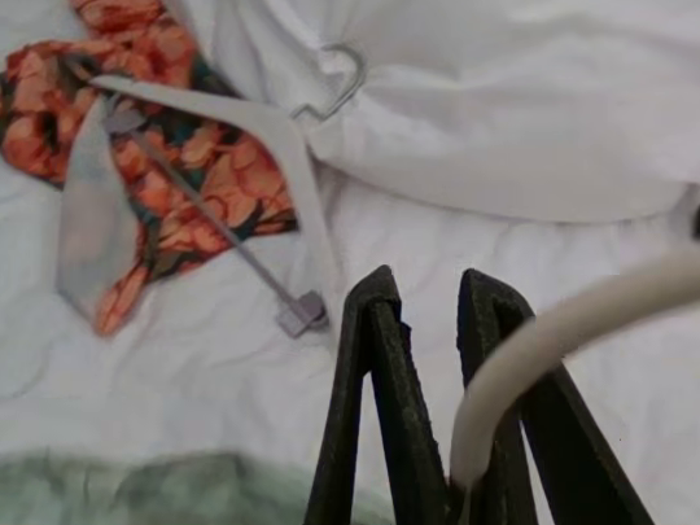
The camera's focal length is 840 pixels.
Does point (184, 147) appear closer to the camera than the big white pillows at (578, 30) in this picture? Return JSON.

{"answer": false}

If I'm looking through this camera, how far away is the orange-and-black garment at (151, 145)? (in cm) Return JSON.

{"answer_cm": 94.2}

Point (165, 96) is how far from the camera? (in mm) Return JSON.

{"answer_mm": 950}

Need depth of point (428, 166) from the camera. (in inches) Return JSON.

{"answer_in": 34.4}

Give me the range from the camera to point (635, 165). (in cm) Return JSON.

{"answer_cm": 83.8}

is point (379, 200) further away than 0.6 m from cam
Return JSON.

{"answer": true}

